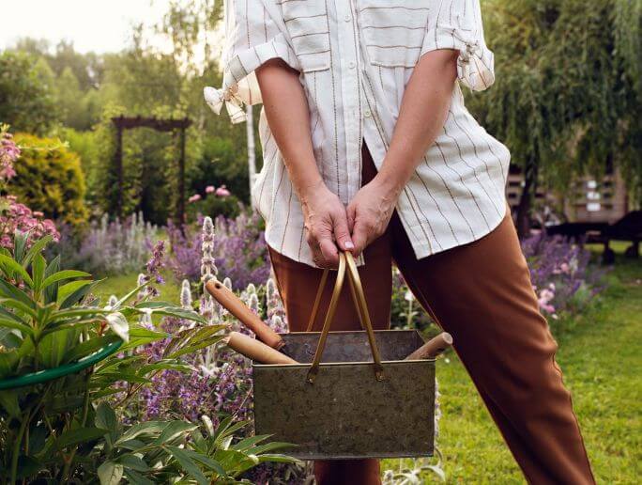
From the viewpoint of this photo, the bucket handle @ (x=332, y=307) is 5.7 feet away.
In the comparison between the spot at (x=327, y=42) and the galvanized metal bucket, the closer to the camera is the galvanized metal bucket.
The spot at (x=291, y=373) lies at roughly 5.7 feet from the camera.
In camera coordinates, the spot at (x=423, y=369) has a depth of 5.8 feet.
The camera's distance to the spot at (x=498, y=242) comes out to 7.0 feet.
